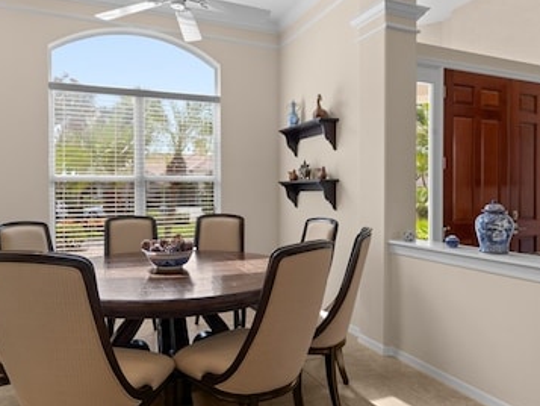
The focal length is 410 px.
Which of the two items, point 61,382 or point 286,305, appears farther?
point 286,305

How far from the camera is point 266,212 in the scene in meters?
4.96

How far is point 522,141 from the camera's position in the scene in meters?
3.93

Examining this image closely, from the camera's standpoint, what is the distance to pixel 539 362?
221 centimetres

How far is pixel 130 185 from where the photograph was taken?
14.5ft

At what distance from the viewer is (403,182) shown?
124 inches

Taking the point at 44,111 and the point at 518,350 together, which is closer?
the point at 518,350

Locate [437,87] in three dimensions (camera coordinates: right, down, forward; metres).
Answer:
(1.38, -0.96, 3.51)

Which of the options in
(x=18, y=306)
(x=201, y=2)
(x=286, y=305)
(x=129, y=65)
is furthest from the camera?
(x=129, y=65)

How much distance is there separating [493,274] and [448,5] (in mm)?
3673

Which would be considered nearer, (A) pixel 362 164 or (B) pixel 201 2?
(B) pixel 201 2

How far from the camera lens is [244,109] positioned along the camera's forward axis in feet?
15.9

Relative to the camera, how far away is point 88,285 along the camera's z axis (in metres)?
1.37

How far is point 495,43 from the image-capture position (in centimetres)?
448

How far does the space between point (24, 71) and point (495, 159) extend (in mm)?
4461

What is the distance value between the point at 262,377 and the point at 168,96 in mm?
3533

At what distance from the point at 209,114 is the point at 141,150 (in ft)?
2.90

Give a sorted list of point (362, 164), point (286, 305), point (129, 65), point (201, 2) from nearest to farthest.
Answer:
point (286, 305) → point (201, 2) → point (362, 164) → point (129, 65)

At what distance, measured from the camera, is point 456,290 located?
2.65m

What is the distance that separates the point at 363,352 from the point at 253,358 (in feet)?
5.86

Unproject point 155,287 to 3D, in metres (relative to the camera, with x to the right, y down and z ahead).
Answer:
(-0.58, 0.41, 2.02)

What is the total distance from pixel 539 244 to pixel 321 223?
7.73 ft

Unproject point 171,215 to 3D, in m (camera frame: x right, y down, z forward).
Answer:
(-1.13, 0.15, 4.63)
